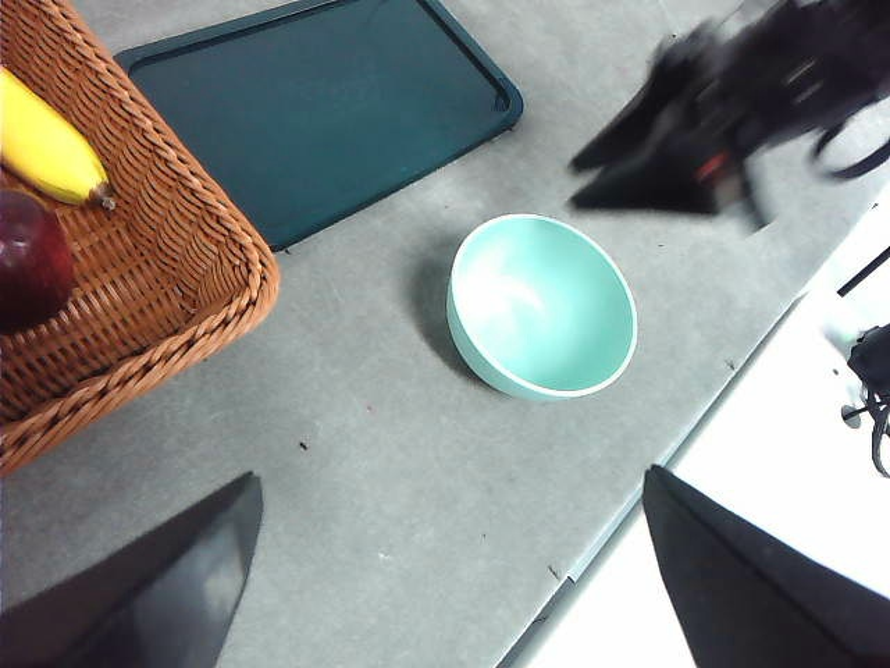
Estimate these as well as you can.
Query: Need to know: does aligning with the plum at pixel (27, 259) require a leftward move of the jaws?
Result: yes
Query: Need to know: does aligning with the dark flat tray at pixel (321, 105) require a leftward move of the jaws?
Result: yes
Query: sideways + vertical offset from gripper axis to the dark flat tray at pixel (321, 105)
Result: Left 9.4cm; up 6.6cm.
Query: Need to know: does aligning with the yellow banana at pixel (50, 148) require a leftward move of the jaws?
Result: yes
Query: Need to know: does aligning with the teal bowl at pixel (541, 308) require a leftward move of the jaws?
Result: no
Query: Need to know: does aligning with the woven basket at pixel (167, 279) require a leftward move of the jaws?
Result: yes
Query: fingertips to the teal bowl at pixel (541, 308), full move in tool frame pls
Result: Right 5.9cm; down 6.6cm; forward 31.5cm.
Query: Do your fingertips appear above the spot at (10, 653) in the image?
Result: Yes.
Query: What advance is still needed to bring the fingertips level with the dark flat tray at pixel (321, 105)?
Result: Approx. 36.4cm.
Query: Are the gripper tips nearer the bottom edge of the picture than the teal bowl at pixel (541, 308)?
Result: Yes.
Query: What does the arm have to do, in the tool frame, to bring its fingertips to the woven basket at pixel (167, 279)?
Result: Left 15.8cm; down 2.1cm; forward 22.9cm.
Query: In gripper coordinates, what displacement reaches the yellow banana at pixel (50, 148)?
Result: Left 19.9cm; up 4.8cm; forward 21.8cm.
